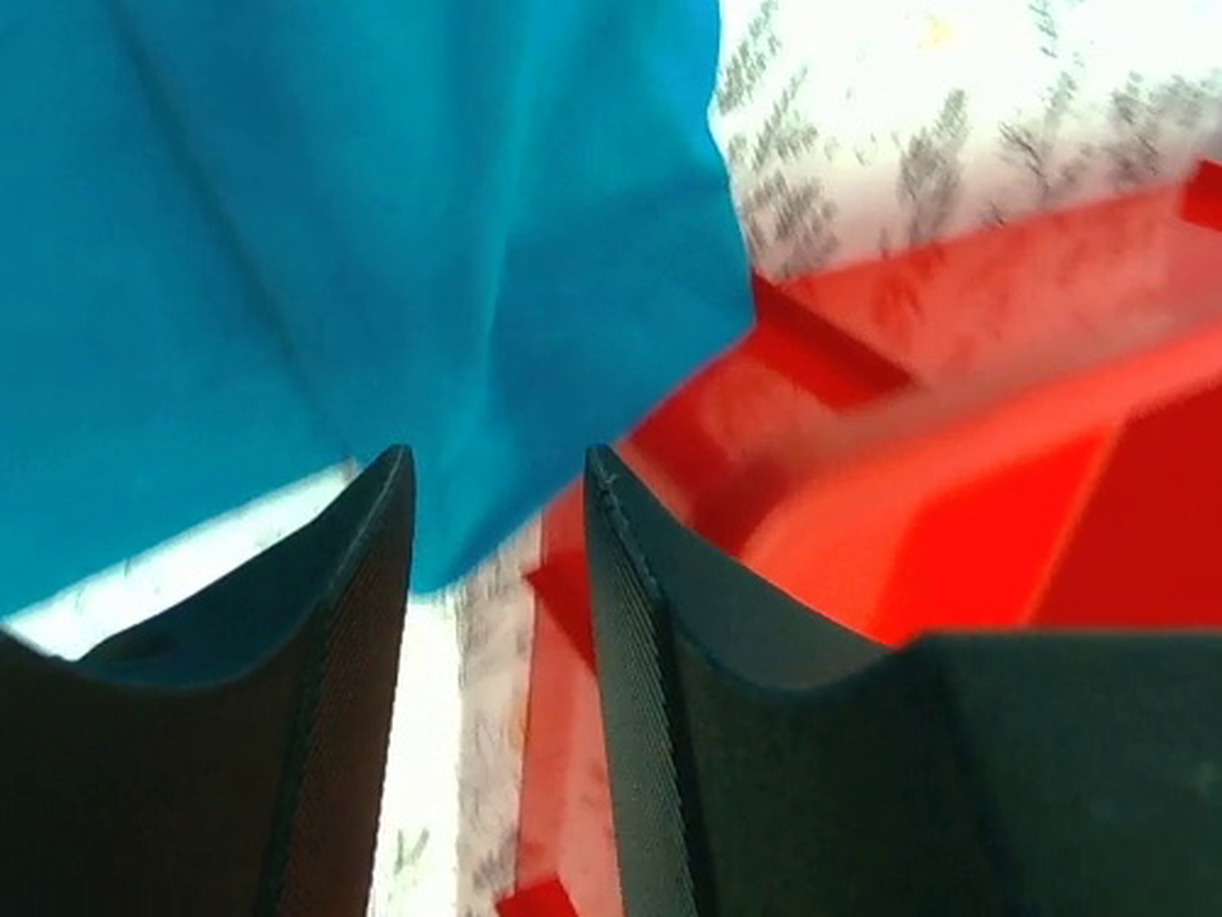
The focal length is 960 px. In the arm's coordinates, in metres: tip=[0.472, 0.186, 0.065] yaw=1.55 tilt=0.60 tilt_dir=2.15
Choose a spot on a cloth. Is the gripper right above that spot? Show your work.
Cloth: pixel (215, 118)
Going straight down, the gripper lands at: (388, 342)
Offset right in the image ≈ -0.024 m
Offset up in the image ≈ 0.047 m
Image right, in the arm's axes = (cos(yaw), sin(yaw)) = (cos(1.55), sin(1.55)) = (0.021, 1.000)
Image up, in the arm's axes = (-sin(yaw), cos(yaw)) = (-1.000, 0.021)
Move = offset right × image right + offset up × image up = -0.024 × (0.021, 1.000) + 0.047 × (-1.000, 0.021) = (-0.048, -0.023) m
Target = tip + move = (0.472, 0.186) + (-0.048, -0.023) = (0.424, 0.163) m
Length of the move = √((-0.048)² + (-0.023)²) = 0.053 m
Lined up (within 0.02 m)? 0.053 ≥ 0.02, so no
